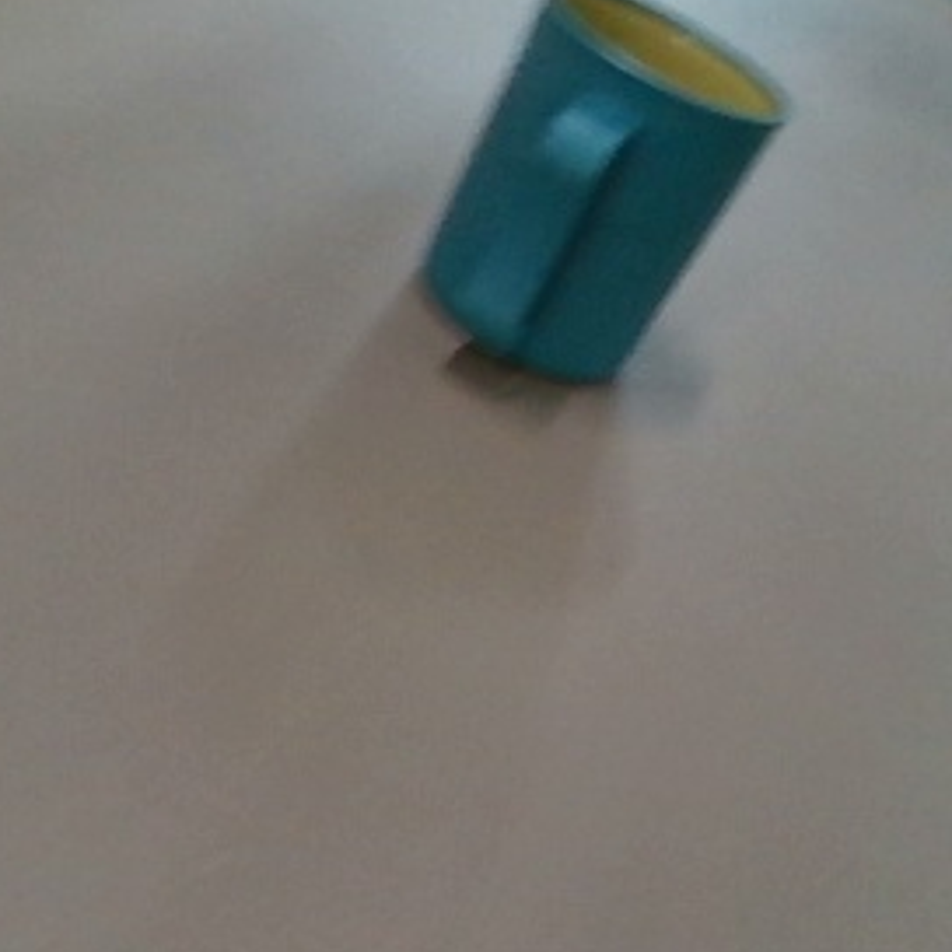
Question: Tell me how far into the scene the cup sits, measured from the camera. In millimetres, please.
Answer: ~366 mm

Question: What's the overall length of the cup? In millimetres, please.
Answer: ~126 mm

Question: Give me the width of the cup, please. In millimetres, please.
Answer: ~73 mm

